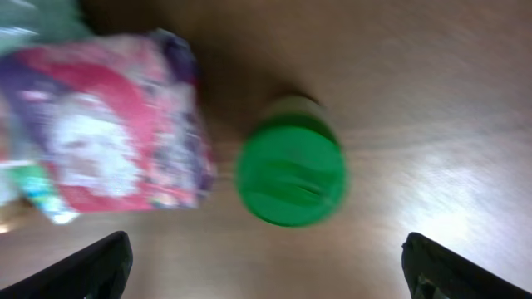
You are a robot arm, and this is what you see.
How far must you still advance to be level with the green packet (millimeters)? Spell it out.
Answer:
one hundred thirty-nine millimetres
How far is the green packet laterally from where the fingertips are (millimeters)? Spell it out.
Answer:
left two hundred seventeen millimetres
